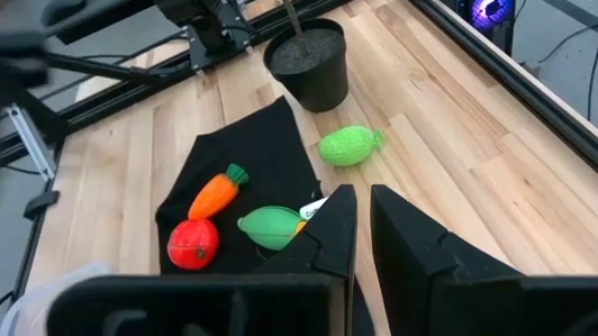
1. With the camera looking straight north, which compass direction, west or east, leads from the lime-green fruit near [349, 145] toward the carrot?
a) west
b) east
a)
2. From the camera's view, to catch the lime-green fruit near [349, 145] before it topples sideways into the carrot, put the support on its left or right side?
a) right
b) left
b)
